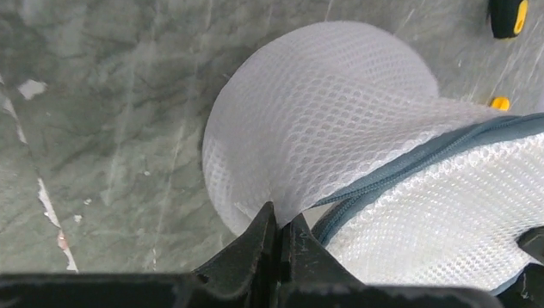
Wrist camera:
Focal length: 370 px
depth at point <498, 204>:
15.1 centimeters.
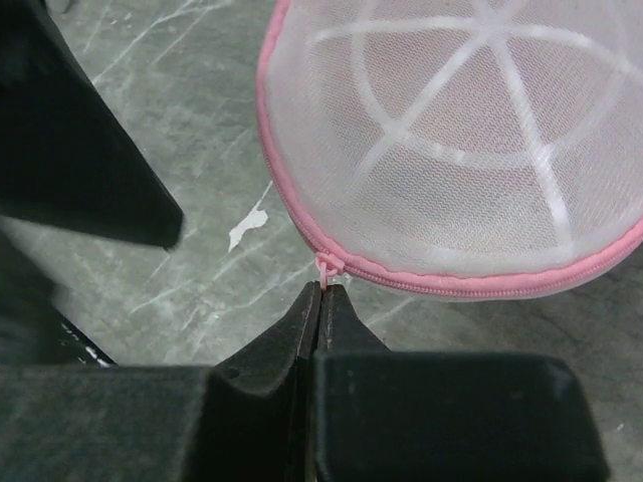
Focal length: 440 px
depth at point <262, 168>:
28.5 centimeters.
